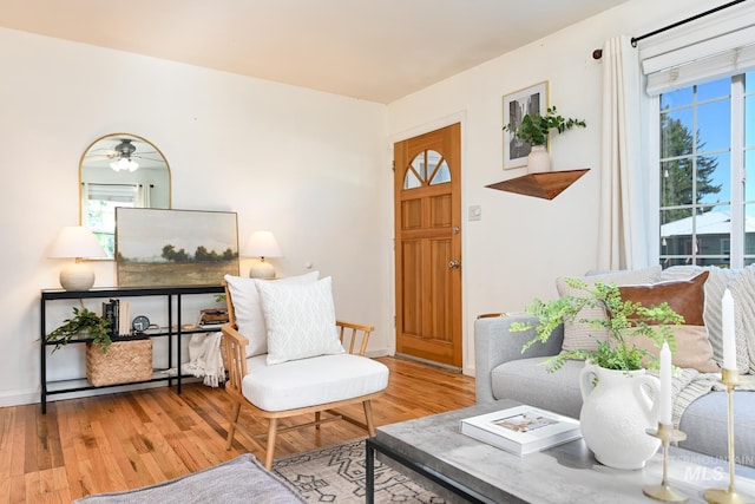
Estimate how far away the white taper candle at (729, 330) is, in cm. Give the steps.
Edge pixels: (729, 290), (729, 370)
True span: about 16.0 cm
Span in the image = 370 - 290 = 80 px
Focal length: about 500 px
Distance = focal length * true span / span in the image = 500 * 16.0 / 80 = 100.0 cm
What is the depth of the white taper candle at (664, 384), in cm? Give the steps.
Edge pixels: (666, 342), (665, 425)
True span: about 17.5 cm
Span in the image = sqrt((666 - 665)^2 + (425 - 342)^2) = 83 px
Distance = focal length * true span / span in the image = 500 * 17.5 / 83 = 105.4 cm
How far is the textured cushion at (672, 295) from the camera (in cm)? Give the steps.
Edge pixels: (620, 293), (704, 298)
True span: about 34.7 cm
Span in the image = sqrt((704 - 620)^2 + (298 - 293)^2) = 84 px
Distance = focal length * true span / span in the image = 500 * 34.7 / 84 = 206.5 cm
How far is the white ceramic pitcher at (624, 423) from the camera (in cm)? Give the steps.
Edge pixels: (619, 370), (619, 469)
True span: about 24.5 cm
Span in the image = 469 - 370 = 99 px
Distance = focal length * true span / span in the image = 500 * 24.5 / 99 = 123.7 cm
